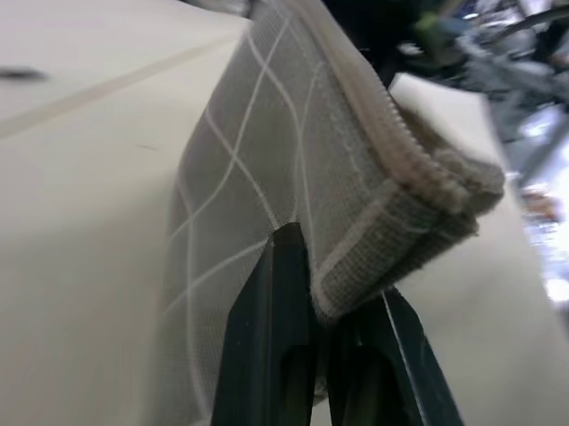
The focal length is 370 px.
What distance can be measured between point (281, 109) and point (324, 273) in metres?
0.065

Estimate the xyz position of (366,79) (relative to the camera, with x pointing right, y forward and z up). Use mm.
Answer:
(16, 70, 26)

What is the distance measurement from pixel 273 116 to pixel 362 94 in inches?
2.07

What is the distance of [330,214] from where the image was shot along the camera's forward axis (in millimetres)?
64

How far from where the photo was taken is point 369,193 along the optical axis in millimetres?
57

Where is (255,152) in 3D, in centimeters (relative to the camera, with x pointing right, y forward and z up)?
(-1.0, 12.3, 2.0)

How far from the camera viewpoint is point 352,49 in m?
0.081

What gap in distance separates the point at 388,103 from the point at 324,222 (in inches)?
0.95

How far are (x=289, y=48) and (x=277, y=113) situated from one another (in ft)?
0.063

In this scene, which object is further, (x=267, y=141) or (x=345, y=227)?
(x=267, y=141)

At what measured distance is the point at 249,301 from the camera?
0.204 feet

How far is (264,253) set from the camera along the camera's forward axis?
0.072 meters

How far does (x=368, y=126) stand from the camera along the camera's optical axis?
0.204ft

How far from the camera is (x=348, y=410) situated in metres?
0.062

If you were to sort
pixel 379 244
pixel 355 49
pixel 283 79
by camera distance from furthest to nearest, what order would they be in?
pixel 283 79 → pixel 355 49 → pixel 379 244

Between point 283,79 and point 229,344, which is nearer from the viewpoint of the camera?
point 229,344

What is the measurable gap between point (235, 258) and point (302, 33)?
2.76 inches

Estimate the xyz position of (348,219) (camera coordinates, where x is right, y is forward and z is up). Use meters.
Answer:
(0.010, 0.059, -0.001)

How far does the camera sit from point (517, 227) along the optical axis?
1.066ft

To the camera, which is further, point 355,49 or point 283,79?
point 283,79

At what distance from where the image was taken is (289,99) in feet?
0.350

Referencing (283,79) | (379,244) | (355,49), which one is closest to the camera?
(379,244)

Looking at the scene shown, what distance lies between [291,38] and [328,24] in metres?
0.017
